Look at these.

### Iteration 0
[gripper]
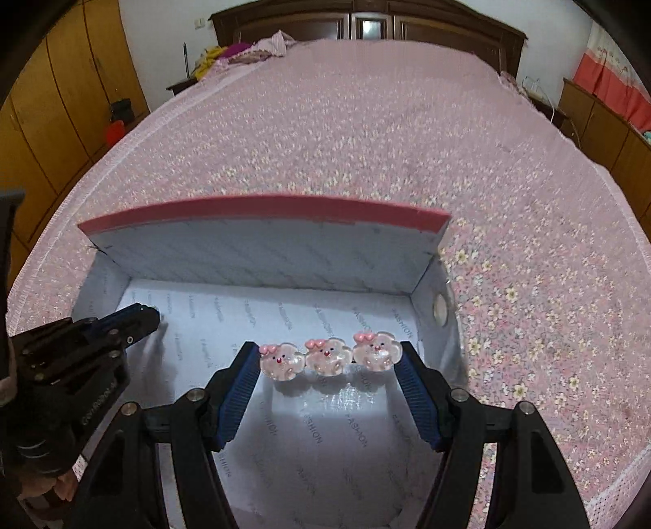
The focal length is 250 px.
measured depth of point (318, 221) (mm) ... 114
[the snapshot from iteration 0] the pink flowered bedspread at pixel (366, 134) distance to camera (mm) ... 292

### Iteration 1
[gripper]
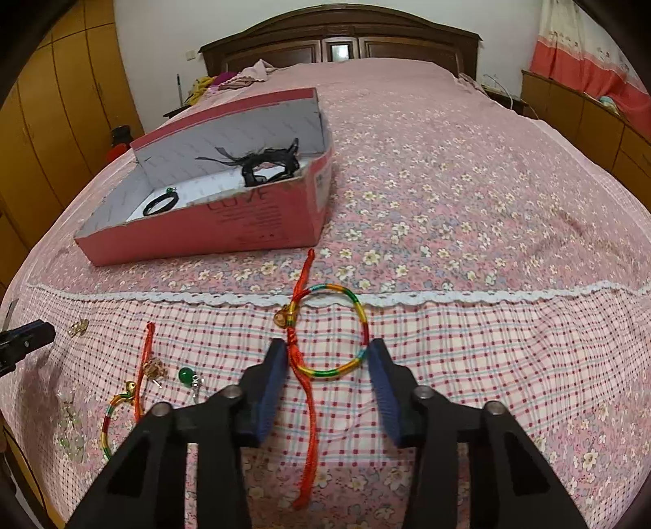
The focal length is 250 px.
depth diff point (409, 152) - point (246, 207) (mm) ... 95
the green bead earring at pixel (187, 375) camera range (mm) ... 115
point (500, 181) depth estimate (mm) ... 196
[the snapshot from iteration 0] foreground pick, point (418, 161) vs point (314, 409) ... point (314, 409)
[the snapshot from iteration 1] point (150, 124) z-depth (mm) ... 1563

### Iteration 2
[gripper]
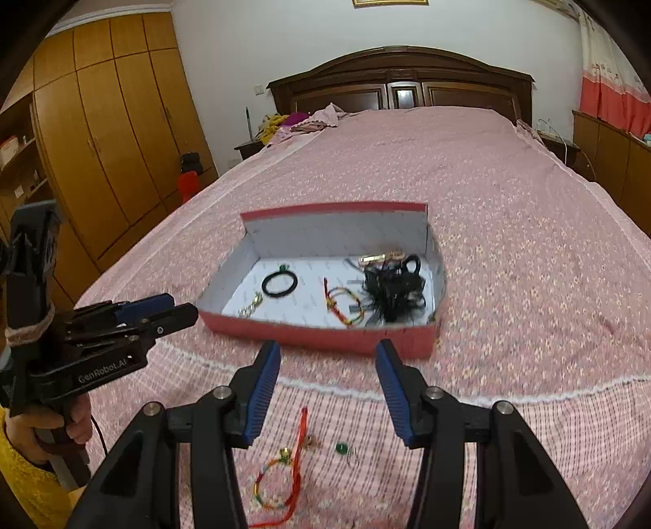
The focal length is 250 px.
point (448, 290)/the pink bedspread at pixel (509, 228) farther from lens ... pink bedspread at pixel (509, 228)

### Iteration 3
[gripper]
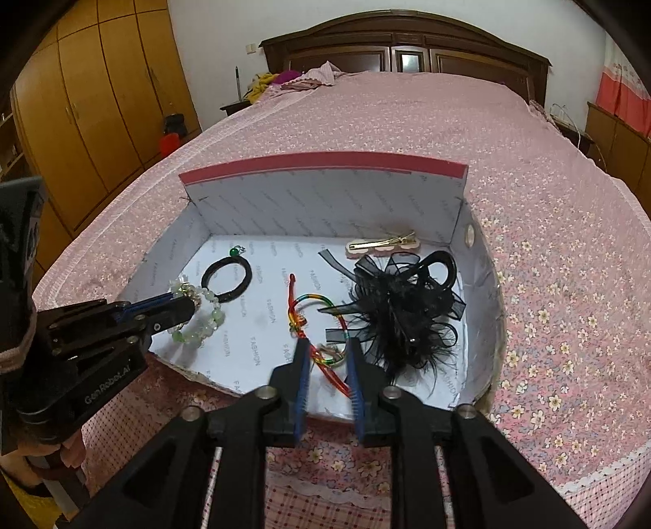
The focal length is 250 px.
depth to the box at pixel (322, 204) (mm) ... 211
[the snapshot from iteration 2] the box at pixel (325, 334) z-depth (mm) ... 221
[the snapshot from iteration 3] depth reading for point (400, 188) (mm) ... 176
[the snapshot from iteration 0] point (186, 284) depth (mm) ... 191
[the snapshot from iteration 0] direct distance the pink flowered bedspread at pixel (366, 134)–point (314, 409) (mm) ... 322
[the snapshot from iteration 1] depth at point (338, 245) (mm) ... 163
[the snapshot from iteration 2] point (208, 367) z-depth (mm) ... 260
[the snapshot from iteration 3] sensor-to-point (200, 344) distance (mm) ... 177
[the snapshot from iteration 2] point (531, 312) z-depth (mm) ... 212
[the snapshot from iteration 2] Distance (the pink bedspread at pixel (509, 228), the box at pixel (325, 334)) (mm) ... 341
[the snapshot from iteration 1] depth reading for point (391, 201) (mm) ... 186
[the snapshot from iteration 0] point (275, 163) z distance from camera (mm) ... 267
